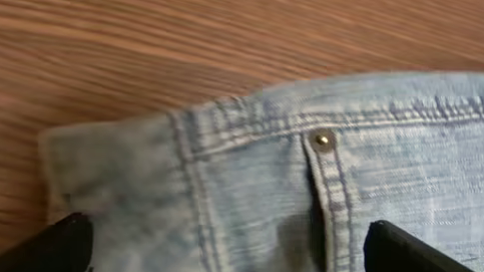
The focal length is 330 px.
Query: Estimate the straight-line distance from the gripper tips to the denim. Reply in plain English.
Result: About 25 mm.
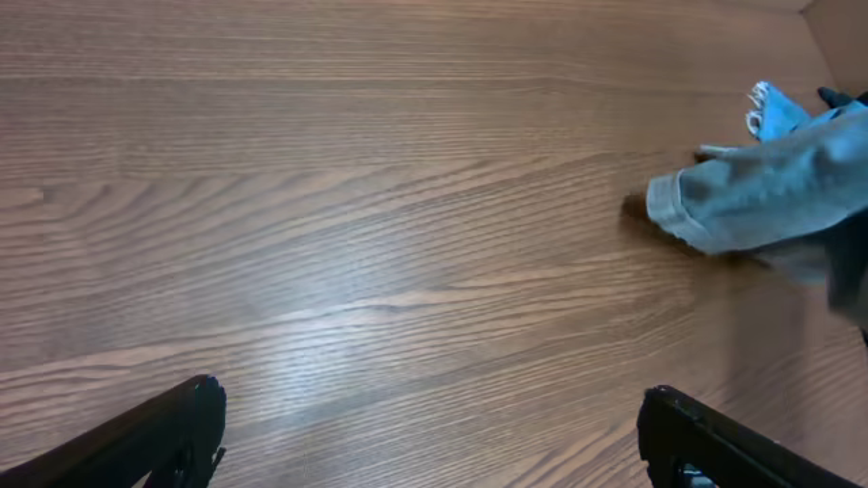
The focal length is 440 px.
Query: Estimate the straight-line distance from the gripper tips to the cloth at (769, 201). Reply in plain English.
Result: About 434 mm.
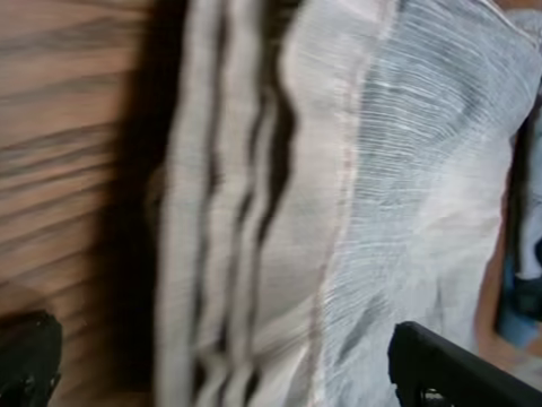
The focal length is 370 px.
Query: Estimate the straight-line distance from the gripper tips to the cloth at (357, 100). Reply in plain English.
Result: About 71 mm.
